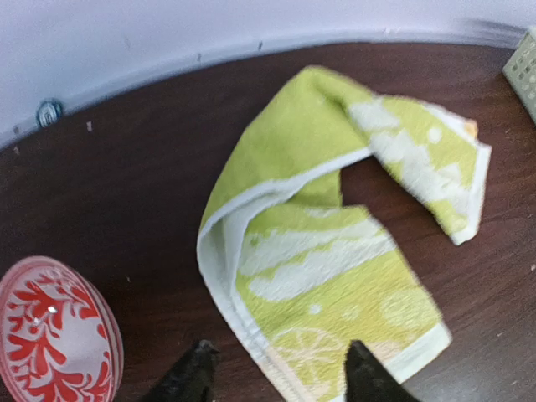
The forward distance from the fingertips along the tool axis to the towel at (306, 276) is 89 millimeters.
The arm's lateral step to align the jaws with the towel at (306, 276) is 19 millimeters to the right.
